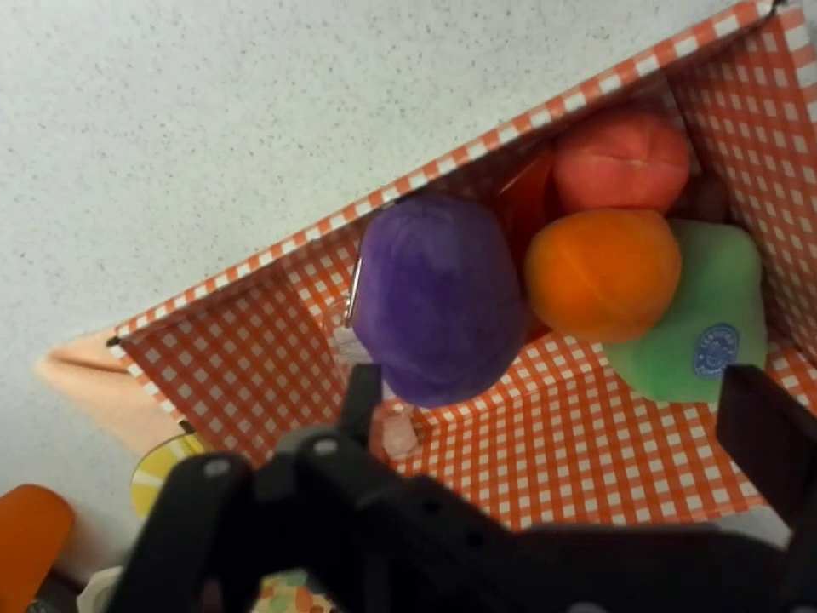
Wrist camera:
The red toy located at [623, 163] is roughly 35 millimeters across.
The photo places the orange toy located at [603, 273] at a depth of 216 millimeters.
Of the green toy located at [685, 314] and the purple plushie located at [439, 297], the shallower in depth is the purple plushie.
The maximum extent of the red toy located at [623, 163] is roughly 50 millimeters.
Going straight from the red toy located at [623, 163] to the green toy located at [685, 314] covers 71 millimeters.
